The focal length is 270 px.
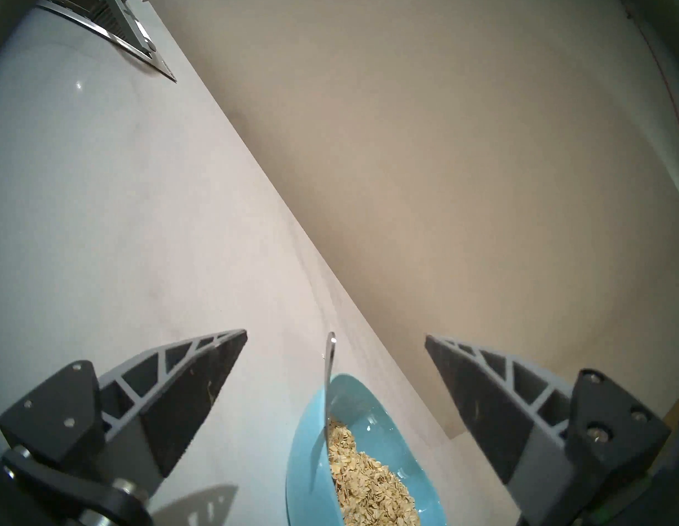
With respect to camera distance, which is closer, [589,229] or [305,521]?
[305,521]

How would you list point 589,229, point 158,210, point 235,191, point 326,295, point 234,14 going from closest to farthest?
point 158,210
point 235,191
point 326,295
point 234,14
point 589,229

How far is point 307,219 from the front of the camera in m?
0.959

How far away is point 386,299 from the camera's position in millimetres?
1052

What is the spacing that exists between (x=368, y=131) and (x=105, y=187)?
855 mm

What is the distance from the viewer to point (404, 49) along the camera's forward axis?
809 mm

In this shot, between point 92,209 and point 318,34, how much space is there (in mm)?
970

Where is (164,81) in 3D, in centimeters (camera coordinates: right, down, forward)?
(-33.2, -34.5, 43.4)

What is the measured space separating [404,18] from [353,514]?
3.937ft

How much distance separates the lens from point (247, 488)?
0.141 m

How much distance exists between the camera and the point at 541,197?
94.9 cm

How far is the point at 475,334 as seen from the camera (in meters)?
1.114

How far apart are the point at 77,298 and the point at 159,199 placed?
0.150 metres

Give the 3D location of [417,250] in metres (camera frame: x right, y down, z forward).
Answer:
(0.296, -0.045, 1.002)

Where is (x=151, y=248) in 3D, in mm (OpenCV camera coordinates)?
(-146, -11, 194)

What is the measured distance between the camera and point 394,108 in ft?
2.840

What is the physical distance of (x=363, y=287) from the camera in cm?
103.5

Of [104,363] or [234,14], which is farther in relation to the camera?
[234,14]

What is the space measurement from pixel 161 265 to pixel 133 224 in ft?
0.129

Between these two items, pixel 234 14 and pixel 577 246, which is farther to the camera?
pixel 577 246

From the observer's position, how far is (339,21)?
78.1cm

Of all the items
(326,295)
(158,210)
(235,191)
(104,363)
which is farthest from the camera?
(326,295)

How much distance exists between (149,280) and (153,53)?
524 millimetres
